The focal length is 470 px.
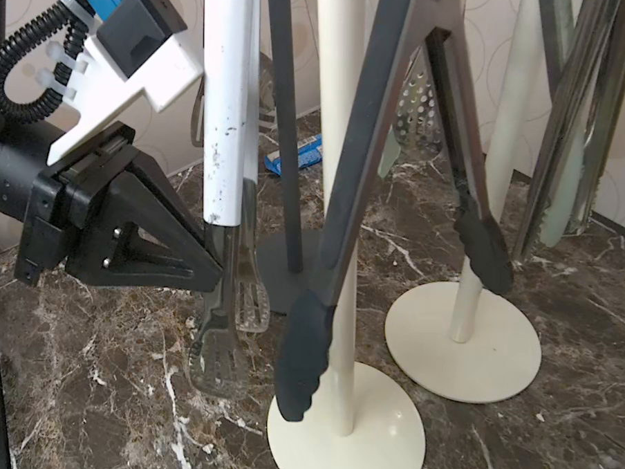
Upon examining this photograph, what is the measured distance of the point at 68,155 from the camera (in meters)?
0.219

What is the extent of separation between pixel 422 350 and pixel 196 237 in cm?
32.3

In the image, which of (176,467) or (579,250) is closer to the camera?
(176,467)

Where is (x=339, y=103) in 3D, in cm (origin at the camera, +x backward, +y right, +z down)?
(-23.2, 1.0, -5.7)

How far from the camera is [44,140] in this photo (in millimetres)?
227

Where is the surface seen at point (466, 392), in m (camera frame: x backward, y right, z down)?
(-0.477, 0.136, 0.139)

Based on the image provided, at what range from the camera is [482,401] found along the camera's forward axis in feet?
1.547

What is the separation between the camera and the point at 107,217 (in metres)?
0.230

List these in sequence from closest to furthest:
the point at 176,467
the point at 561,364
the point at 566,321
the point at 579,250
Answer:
the point at 176,467
the point at 561,364
the point at 566,321
the point at 579,250

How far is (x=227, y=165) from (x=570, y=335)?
42.7 cm

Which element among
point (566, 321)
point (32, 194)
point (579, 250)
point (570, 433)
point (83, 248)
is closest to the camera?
point (32, 194)

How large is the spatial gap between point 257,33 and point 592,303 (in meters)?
0.479

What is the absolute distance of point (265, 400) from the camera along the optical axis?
468mm

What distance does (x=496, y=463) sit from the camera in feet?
1.427

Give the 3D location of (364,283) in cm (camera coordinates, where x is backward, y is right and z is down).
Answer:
(-58.1, 5.4, 5.5)

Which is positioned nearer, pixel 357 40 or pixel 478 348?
pixel 357 40

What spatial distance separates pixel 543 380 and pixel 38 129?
0.478 metres

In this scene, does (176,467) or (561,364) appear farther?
(561,364)

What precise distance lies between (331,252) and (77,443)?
1.226 feet

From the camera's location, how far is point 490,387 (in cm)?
48.2

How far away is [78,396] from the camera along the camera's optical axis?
0.464 metres

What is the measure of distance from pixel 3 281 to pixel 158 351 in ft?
0.951

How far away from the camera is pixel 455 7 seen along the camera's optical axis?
0.186m
